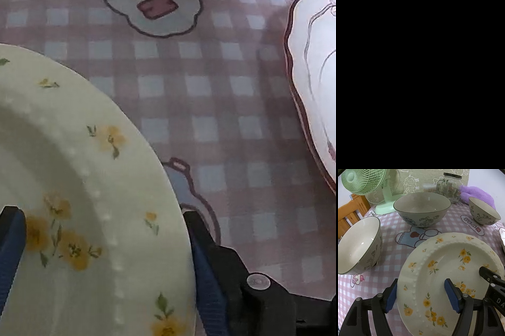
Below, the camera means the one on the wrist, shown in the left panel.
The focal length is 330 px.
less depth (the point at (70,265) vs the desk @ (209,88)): the point at (70,265)
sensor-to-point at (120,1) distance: 17.4 centimeters
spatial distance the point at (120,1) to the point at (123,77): 5.5 centimeters
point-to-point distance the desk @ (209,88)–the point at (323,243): 9.8 centimeters
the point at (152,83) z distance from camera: 16.0 centimeters
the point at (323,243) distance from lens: 14.8 centimeters
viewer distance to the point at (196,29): 17.6 centimeters
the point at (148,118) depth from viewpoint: 15.3 centimeters
